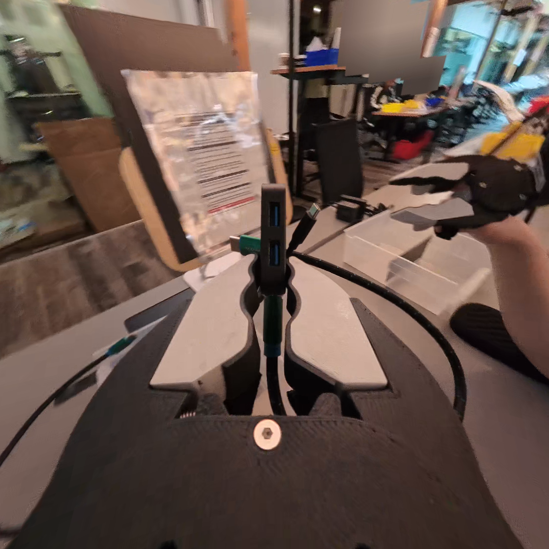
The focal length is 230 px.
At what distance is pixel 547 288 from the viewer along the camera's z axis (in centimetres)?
33.6

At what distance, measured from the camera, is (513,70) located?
429.0cm

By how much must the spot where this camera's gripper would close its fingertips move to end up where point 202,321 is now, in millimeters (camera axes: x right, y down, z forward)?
(-26, 26, -60)

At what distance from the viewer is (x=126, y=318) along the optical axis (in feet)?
1.736

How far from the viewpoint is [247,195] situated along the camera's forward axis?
51.5cm

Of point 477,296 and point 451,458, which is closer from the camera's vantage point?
point 451,458

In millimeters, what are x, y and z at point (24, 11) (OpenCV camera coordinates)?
(-4006, -4217, 3690)

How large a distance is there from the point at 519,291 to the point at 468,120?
6537 millimetres

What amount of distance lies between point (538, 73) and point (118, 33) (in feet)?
23.069

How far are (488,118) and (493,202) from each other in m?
7.090

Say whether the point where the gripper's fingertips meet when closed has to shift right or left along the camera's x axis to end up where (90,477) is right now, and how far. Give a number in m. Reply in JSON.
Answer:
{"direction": "left", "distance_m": 0.037}

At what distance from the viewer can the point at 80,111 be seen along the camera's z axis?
4676 mm

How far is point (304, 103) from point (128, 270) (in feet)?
7.690

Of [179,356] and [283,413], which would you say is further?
[283,413]

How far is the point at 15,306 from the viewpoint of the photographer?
1.601 meters

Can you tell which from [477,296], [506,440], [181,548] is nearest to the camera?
[181,548]

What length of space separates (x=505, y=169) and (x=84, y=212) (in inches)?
124.30

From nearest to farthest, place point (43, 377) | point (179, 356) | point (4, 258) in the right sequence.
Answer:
point (179, 356) → point (43, 377) → point (4, 258)

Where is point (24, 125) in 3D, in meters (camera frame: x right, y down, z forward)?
(-4.952, -2.956, 4.566)

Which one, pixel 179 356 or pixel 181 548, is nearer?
pixel 181 548

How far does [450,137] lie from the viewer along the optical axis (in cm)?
488.1

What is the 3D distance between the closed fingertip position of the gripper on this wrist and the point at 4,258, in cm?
313.7

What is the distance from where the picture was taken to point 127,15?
0.396 metres

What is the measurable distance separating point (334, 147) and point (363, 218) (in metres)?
0.462

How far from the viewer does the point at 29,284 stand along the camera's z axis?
178.0 cm

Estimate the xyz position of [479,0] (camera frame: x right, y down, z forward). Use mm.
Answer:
(3689, -4937, 4154)

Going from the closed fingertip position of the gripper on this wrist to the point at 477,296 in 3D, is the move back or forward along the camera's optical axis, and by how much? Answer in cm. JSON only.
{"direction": "forward", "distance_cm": 41.4}
